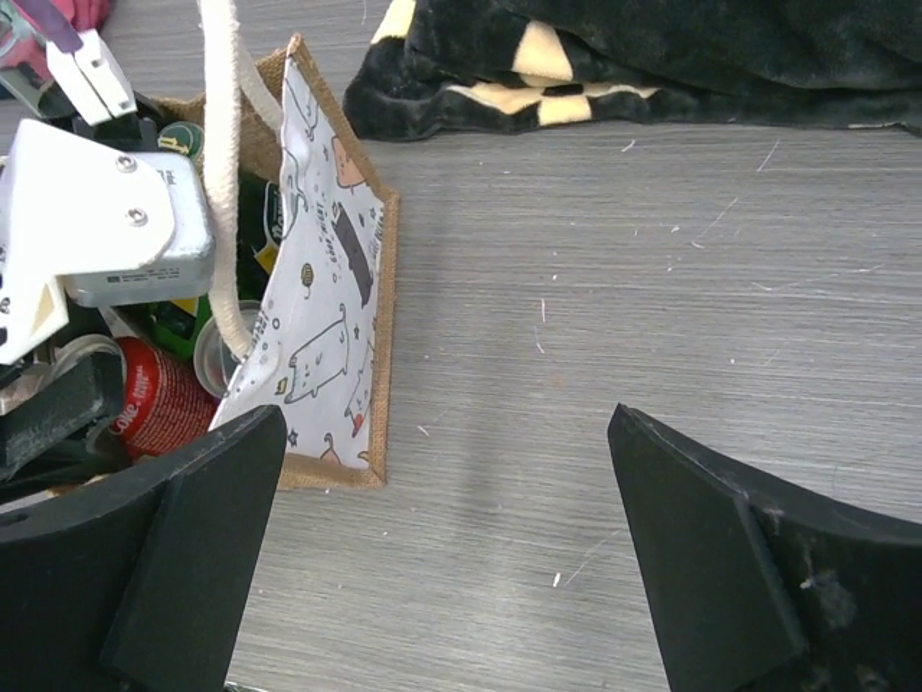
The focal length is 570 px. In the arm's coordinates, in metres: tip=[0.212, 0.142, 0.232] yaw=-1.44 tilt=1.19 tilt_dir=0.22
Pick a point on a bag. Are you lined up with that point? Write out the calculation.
Bag: at (319, 361)
Going straight down, the gripper lands at: (525, 484)
Offset right in the image ≈ -0.094 m
Offset up in the image ≈ 0.056 m
Image right, in the arm's axes = (cos(yaw), sin(yaw)) = (cos(-1.44), sin(-1.44)) = (0.130, -0.991)
Image up, in the arm's axes = (-sin(yaw), cos(yaw)) = (0.991, 0.130)
Move = offset right × image right + offset up × image up = -0.094 × (0.130, -0.991) + 0.056 × (0.991, 0.130) = (0.043, 0.100) m
Goal = tip + move = (0.212, 0.142) + (0.043, 0.100) = (0.255, 0.242) m
Distance to move = √(0.043² + 0.100²) = 0.109 m
Lined up (within 0.02 m)? 0.109 ≥ 0.02, so no
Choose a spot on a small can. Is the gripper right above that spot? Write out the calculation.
Small can: at (167, 411)
Going straight down, the gripper lands at: (525, 484)
Offset right in the image ≈ -0.160 m
Offset up in the image ≈ 0.027 m
Image right, in the arm's axes = (cos(yaw), sin(yaw)) = (cos(-1.44), sin(-1.44)) = (0.130, -0.991)
Image up, in the arm's axes = (-sin(yaw), cos(yaw)) = (0.991, 0.130)
Move = offset right × image right + offset up × image up = -0.160 × (0.130, -0.991) + 0.027 × (0.991, 0.130) = (0.006, 0.162) m
Goal = tip + move = (0.212, 0.142) + (0.006, 0.162) = (0.218, 0.304) m
Distance to move = √(0.006² + 0.162²) = 0.162 m
Lined up (within 0.02 m)? 0.162 ≥ 0.02, so no
